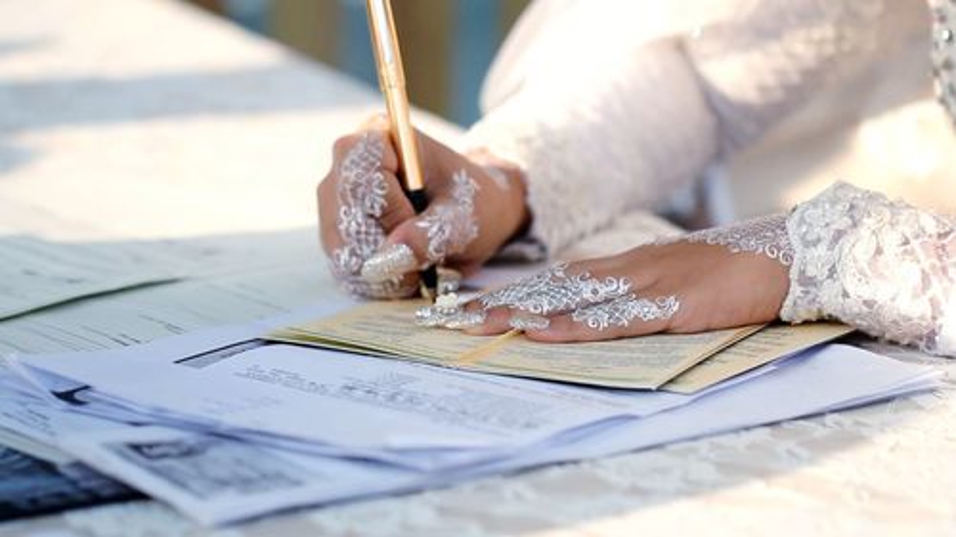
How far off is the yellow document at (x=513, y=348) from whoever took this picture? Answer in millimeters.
1105 mm
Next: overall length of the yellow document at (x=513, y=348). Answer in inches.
8.5 in
